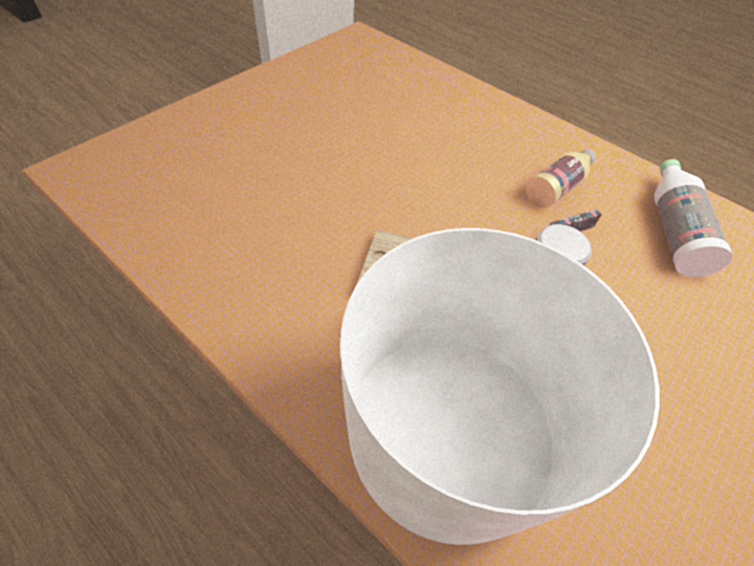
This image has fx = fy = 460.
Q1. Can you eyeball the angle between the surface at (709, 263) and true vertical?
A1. roughly 0°

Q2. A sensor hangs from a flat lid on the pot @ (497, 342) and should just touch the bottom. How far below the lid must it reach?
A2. roughly 20 centimeters

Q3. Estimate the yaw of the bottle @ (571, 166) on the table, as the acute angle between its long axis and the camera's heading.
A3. roughly 43°

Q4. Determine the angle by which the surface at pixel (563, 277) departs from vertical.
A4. roughly 1°

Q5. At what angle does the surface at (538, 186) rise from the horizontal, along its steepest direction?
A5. roughly 90°

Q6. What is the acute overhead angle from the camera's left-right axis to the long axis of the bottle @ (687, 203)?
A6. roughly 81°

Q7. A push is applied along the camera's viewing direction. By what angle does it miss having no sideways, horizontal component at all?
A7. roughly 37°

